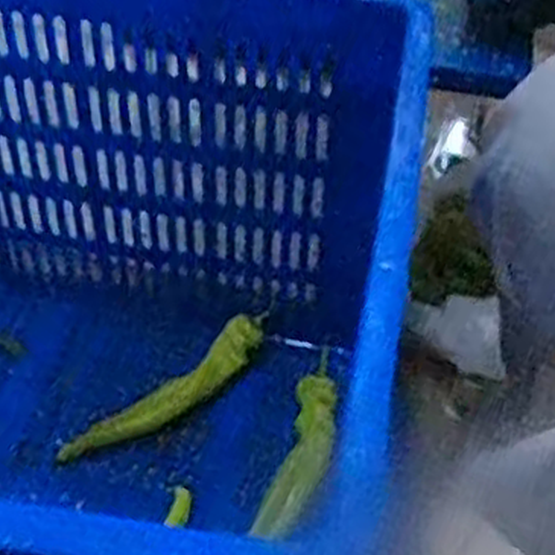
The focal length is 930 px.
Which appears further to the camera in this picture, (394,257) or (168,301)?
(168,301)

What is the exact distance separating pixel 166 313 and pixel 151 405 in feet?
0.35

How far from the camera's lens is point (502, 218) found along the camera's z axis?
57.1 centimetres

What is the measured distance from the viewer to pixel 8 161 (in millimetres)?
856

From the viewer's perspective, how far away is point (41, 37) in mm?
760

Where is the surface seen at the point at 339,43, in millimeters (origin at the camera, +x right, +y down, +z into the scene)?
(48, -182, 713)

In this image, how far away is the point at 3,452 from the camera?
33.99 inches

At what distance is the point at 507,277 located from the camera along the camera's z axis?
622 mm

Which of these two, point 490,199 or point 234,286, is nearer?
point 490,199

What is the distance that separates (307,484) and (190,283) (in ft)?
0.77

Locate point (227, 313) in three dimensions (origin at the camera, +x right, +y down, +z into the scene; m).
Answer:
(-0.050, 0.036, 0.924)

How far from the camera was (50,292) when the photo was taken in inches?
37.00

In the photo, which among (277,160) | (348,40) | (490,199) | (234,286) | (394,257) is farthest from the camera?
(234,286)

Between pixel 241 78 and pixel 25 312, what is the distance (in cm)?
35.1

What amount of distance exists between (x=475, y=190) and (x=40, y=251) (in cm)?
49.5

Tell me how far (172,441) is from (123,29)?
14.71 inches

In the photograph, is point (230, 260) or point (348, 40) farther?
point (230, 260)

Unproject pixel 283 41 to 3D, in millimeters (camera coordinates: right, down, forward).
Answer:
(5, -187, 730)

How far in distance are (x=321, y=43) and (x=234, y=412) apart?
0.37m

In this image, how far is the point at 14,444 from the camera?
2.849 ft

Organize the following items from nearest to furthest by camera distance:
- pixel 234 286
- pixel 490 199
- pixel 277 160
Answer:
pixel 490 199 → pixel 277 160 → pixel 234 286

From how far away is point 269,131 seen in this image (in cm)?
79.7

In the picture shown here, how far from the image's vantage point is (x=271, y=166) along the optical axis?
2.695ft
